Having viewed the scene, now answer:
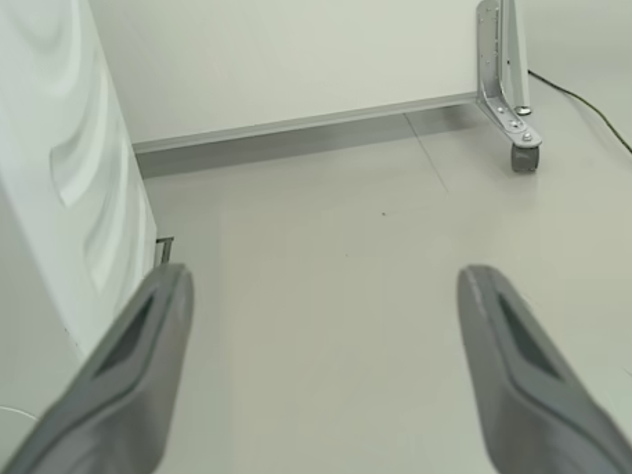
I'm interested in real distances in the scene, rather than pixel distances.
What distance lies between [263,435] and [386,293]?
25.7cm

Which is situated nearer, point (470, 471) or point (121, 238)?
point (470, 471)

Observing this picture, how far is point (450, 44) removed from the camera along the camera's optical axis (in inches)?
41.72

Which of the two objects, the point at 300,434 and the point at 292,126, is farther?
the point at 292,126

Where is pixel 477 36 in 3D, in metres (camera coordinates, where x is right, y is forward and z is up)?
(0.246, 1.059, 0.306)

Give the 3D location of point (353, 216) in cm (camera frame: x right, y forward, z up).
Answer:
(5.4, 101.0, 3.0)

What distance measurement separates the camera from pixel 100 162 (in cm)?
74.9

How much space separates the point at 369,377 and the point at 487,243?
0.928 feet

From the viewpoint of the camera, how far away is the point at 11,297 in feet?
1.696

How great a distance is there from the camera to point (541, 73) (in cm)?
135.8

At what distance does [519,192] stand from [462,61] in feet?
0.759

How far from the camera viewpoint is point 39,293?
0.519 metres

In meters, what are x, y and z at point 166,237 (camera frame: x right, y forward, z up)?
(-0.228, 1.026, 0.000)

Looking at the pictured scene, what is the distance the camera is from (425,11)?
1021mm

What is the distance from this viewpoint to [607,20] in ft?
5.213

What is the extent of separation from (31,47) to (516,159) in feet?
2.293

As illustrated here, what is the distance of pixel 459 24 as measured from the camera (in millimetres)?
1039

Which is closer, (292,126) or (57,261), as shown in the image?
(57,261)

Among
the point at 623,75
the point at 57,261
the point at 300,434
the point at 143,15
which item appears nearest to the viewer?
the point at 57,261

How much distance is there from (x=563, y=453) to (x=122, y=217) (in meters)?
0.763

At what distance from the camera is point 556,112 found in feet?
3.968

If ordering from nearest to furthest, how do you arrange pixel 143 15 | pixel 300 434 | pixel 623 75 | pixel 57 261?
1. pixel 57 261
2. pixel 300 434
3. pixel 143 15
4. pixel 623 75

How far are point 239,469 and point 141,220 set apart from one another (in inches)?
15.66
